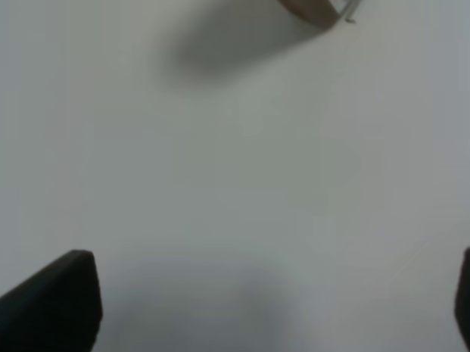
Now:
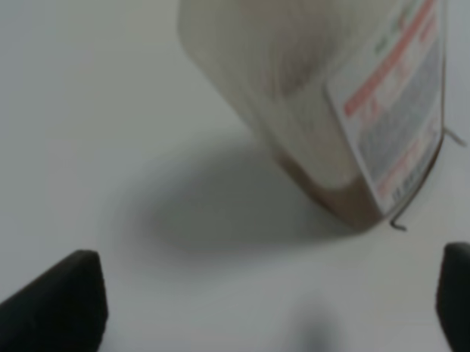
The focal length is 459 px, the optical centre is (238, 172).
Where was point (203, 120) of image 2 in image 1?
out of view
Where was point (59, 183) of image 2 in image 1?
[110, 44]
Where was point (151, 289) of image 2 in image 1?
[192, 98]
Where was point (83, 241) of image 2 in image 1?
[140, 79]
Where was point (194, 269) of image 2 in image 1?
[216, 80]
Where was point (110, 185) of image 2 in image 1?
[147, 37]
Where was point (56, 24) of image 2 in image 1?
out of view
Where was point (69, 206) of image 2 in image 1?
[122, 58]
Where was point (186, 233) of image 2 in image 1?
[207, 59]
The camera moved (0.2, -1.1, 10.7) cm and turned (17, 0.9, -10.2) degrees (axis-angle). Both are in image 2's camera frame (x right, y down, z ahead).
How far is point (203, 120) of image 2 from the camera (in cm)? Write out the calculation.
In image 1: out of view, so can't triangulate
Depth: about 20.7 cm
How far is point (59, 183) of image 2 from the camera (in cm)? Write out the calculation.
In image 1: (110, 44)
Lens distortion: small
With the camera's turn undone = (110, 44) rotated by (-17, -0.9, 10.2) degrees = (120, 162)
Parallax in x = 120 - 59 = 61 px
Pixels from centre = 120 - 238 = -118 px
Depth = (focal length * move right - pixels from centre * move ahead) / parallax = (459 * 0.2 - (-118) * 10.7) / 61 = (91.8 - (-1262.6)) / 61 = 1354.4 / 61 = 22.2 cm
